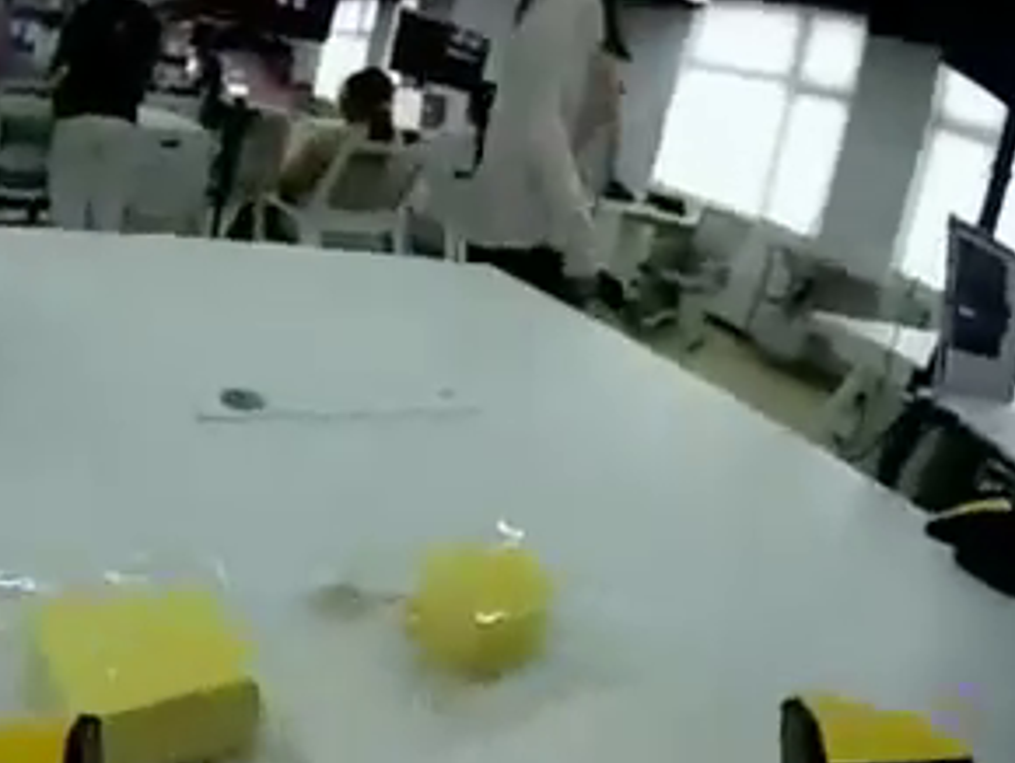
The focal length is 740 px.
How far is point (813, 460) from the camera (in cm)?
83.6
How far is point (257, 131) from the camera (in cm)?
352.1
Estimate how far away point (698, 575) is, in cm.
52.0
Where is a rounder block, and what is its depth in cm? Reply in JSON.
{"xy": [470, 600], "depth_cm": 37.5}
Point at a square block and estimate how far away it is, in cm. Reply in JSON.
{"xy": [141, 673], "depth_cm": 26.0}
